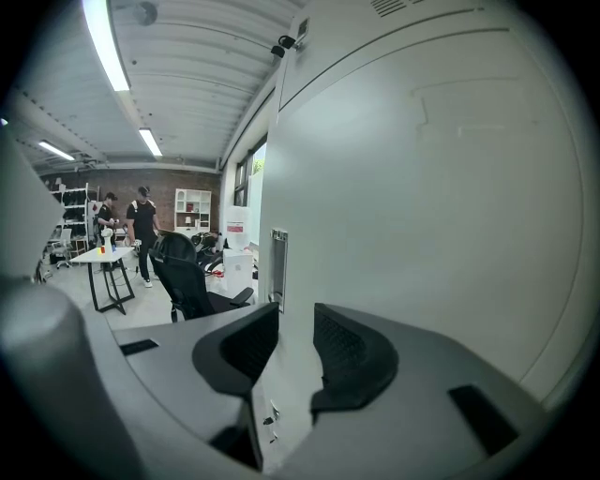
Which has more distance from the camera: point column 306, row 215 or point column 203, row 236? Point column 203, row 236.
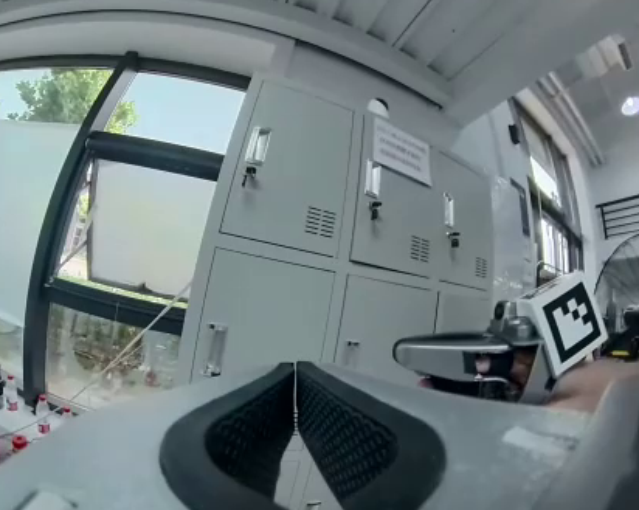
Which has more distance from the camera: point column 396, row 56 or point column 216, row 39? Point column 396, row 56.
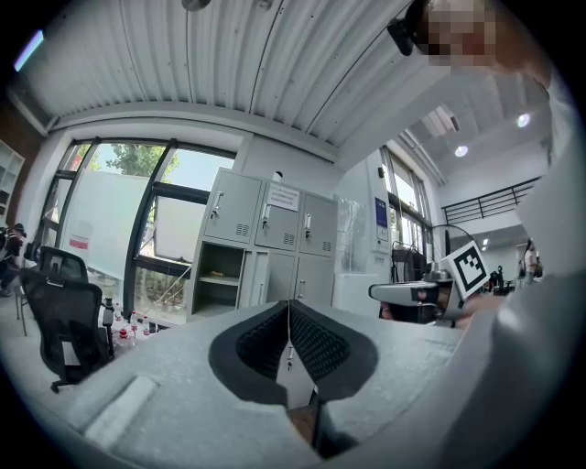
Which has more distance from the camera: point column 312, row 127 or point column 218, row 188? Point column 312, row 127.
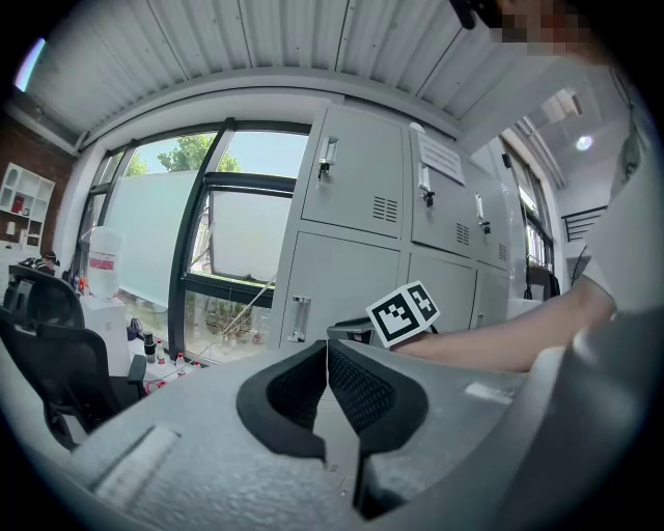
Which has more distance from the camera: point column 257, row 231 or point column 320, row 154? Point column 257, row 231.
